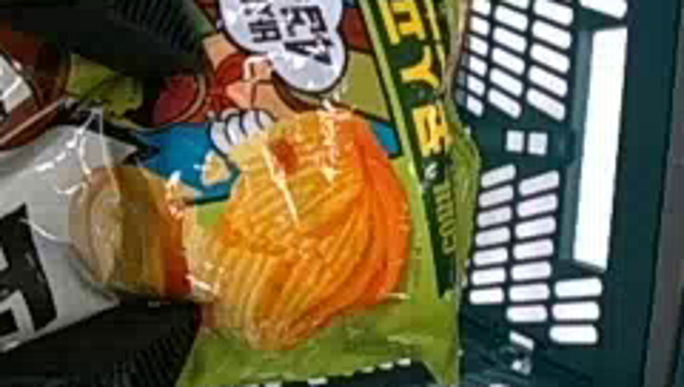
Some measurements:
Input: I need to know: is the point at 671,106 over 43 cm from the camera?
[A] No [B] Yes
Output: [A] No
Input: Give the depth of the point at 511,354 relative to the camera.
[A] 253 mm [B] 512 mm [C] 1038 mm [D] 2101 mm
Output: [A] 253 mm
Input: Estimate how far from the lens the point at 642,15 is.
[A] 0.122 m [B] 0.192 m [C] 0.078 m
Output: [B] 0.192 m
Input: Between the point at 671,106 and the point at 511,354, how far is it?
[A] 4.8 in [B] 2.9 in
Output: [A] 4.8 in
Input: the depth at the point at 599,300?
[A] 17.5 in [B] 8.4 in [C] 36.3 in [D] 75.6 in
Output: [B] 8.4 in
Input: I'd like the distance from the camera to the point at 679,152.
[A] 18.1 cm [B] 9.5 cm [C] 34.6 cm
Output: [A] 18.1 cm
